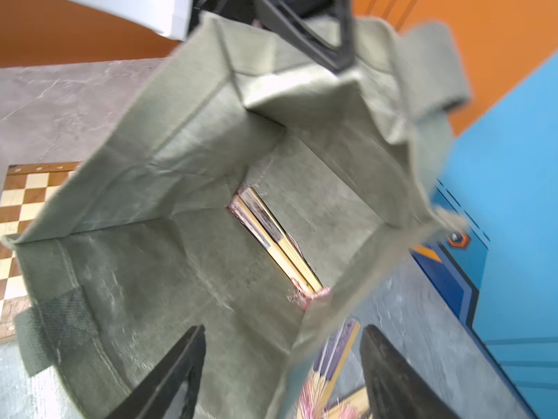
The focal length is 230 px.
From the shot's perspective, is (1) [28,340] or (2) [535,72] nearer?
(1) [28,340]

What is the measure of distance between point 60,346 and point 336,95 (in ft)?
0.853

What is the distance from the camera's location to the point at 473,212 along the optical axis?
40.4 cm

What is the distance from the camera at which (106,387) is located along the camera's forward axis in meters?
0.182

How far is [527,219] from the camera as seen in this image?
0.346 meters

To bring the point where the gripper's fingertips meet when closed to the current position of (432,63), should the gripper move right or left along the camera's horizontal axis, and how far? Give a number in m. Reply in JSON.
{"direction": "right", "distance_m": 0.072}

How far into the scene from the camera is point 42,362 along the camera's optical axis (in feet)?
0.536

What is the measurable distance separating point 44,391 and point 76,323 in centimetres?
20.5

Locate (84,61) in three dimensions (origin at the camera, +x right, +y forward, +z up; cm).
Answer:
(-45.5, 55.5, 32.2)

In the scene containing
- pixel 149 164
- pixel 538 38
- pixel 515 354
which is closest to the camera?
pixel 149 164

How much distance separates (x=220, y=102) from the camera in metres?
0.167

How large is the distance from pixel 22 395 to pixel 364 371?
417mm

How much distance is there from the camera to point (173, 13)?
217 mm

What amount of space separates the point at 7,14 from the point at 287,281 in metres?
0.709

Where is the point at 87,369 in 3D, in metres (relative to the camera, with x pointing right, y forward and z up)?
(-0.143, 0.180, -0.112)

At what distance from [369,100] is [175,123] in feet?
0.428

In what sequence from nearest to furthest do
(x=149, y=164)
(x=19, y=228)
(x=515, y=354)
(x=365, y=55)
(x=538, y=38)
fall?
(x=365, y=55)
(x=149, y=164)
(x=538, y=38)
(x=19, y=228)
(x=515, y=354)

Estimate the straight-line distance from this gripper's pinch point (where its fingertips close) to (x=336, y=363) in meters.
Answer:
0.363

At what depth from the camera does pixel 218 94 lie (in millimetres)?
163

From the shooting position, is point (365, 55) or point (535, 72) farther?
point (535, 72)

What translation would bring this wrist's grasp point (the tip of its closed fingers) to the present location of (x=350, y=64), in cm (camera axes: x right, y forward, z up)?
(4.1, 4.6, 13.2)

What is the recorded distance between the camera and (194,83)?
0.153 m

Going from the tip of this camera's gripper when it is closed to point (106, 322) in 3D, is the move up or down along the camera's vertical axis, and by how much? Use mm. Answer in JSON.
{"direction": "down", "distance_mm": 41}

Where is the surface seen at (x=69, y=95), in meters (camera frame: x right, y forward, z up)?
(-0.439, 0.500, 0.223)

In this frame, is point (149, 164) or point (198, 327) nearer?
point (198, 327)

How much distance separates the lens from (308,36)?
5.77 inches
